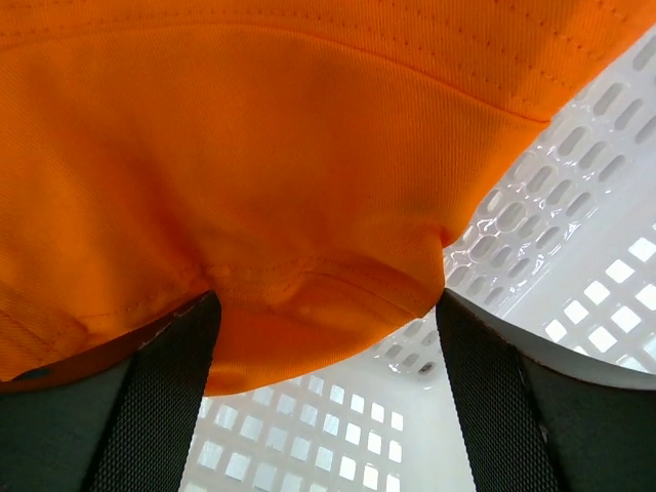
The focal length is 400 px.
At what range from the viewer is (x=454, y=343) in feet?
0.42

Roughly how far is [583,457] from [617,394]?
16 millimetres

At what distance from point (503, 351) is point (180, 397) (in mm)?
85

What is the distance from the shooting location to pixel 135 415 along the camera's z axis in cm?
8.5

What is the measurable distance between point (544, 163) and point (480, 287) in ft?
0.19

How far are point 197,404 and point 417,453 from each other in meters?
0.13

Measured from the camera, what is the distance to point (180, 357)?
110 millimetres

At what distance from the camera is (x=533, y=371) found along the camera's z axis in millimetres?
78

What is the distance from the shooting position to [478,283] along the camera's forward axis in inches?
6.78

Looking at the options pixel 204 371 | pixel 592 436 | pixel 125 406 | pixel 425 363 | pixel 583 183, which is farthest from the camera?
pixel 425 363

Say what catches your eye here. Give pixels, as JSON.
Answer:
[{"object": "orange hat", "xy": [256, 154]}]

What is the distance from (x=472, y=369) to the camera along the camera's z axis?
0.369ft

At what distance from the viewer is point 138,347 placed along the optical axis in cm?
9.0

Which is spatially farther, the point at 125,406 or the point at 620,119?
the point at 620,119

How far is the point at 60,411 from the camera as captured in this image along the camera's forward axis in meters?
0.06

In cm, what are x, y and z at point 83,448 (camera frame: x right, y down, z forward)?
(-4.2, 3.5, 6.8)

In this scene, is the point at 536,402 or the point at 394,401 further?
the point at 394,401

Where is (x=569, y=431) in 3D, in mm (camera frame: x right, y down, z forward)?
(41, 32, 66)
